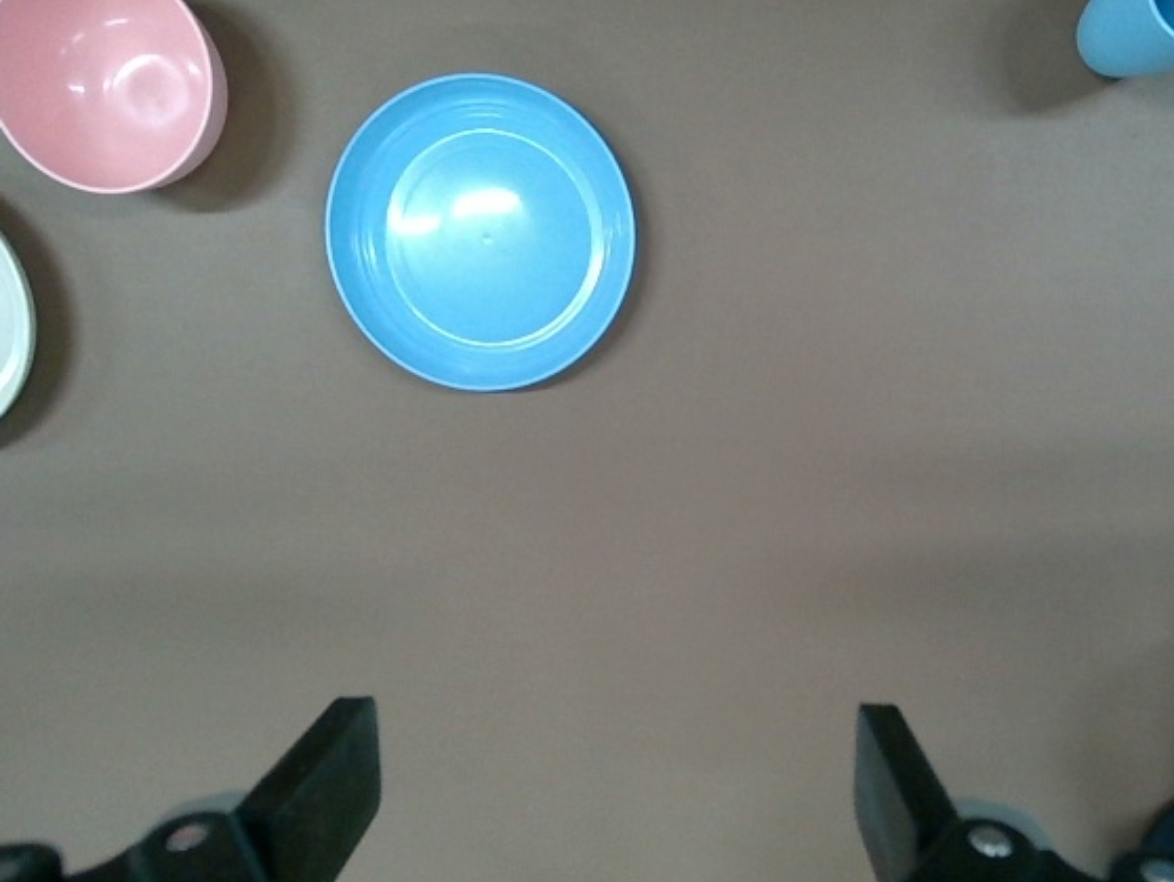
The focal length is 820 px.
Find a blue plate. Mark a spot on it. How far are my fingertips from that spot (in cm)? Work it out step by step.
Where the fingertips would meet: at (625, 723), depth ≈ 16.4 cm
Blue plate: at (478, 203), depth ≈ 53.2 cm
Ahead = object depth − fingertip depth = 53.2 − 16.4 = 36.8 cm
Right of the fingertips ≈ -12.0 cm
Down from the fingertips ≈ -20.6 cm
Distance = √(ahead² + right² + down²) = √(36.8² + (-12.0)² + (-20.6)²) = 43.8 cm
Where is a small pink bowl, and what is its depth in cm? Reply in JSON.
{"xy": [114, 95], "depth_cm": 51.8}
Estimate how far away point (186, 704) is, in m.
0.596
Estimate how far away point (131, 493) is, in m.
0.571
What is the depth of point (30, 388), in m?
0.560
